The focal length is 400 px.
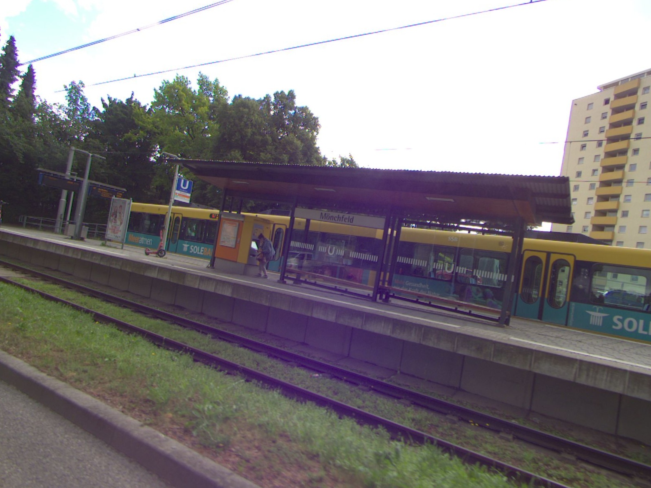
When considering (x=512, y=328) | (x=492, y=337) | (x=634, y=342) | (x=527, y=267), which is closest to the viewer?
(x=492, y=337)

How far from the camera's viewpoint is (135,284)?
13109 millimetres

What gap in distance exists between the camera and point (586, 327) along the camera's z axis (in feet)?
36.1

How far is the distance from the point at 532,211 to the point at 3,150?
124 ft

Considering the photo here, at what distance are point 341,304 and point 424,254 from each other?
8.73 m

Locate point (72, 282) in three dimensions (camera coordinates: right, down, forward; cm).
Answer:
(-840, 122, 1383)

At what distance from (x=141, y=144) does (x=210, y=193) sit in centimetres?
1639

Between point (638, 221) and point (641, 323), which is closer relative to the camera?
point (641, 323)

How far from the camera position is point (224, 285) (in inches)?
388

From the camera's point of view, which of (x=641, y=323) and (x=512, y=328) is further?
(x=641, y=323)

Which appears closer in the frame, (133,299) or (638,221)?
(133,299)

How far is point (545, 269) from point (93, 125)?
43.4m

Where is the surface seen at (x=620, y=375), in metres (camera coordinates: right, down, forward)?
(4.10, 1.76, 5.32)

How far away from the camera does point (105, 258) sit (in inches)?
509

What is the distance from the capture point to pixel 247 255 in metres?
13.6

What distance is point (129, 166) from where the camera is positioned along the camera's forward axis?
40908mm

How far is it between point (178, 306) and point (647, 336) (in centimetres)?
1295

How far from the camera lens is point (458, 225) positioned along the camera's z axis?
34.1ft

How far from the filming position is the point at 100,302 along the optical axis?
1090cm

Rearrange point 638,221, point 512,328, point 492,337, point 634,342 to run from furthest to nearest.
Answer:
point 638,221 → point 634,342 → point 512,328 → point 492,337

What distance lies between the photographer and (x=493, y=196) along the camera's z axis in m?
8.20

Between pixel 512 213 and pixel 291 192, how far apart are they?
644cm

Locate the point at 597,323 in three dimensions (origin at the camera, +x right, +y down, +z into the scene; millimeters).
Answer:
(7694, 2172, 10914)
